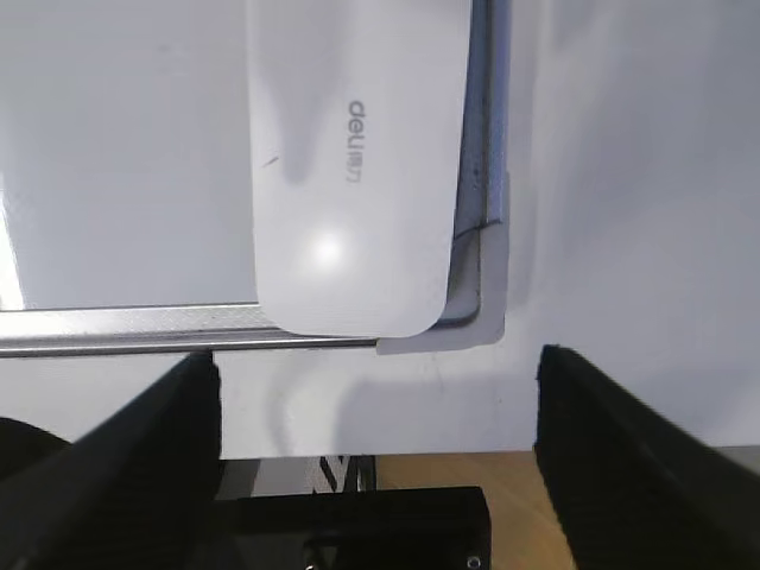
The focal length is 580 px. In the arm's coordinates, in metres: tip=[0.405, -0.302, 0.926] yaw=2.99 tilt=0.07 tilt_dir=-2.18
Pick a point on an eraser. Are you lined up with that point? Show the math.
Eraser: pixel (358, 156)
Where the gripper would land: (366, 265)
Gap right in the picture ≈ -0.002 m
Gap up in the picture ≈ 0.034 m
Picture right, in the arm's axes = (cos(yaw), sin(yaw)) = (cos(2.99), sin(2.99)) = (-0.989, 0.151)
Picture up, in the arm's axes = (-sin(yaw), cos(yaw)) = (-0.151, -0.989)
Move = gap right · picture right + gap up · picture up = -0.002 · (-0.989, 0.151) + 0.034 · (-0.151, -0.989) = (-0.003, -0.034) m
Target = tip + move = (0.405, -0.302) + (-0.003, -0.034) = (0.402, -0.336) m
Distance to move = √((-0.003)² + (-0.034)²) = 0.034 m
Lined up (within 0.02 m)? 0.034 ≥ 0.02, so no
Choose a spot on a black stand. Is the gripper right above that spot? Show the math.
Black stand: pixel (358, 523)
Where the gripper would land: (366, 265)
Gap right in the picture ≈ -0.003 m
Gap up in the picture ≈ -0.144 m
Picture right, in the arm's axes = (cos(yaw), sin(yaw)) = (cos(2.99), sin(2.99)) = (-0.989, 0.151)
Picture up, in the arm's axes = (-sin(yaw), cos(yaw)) = (-0.151, -0.989)
Move = gap right · picture right + gap up · picture up = -0.003 · (-0.989, 0.151) + (-0.144) · (-0.151, -0.989) = (0.025, 0.142) m
Target = tip + move = (0.405, -0.302) + (0.025, 0.142) = (0.430, -0.160) m
Distance to move = √(0.025² + 0.142²) = 0.144 m
Lined up (within 0.02 m)? 0.144 ≥ 0.02, so no
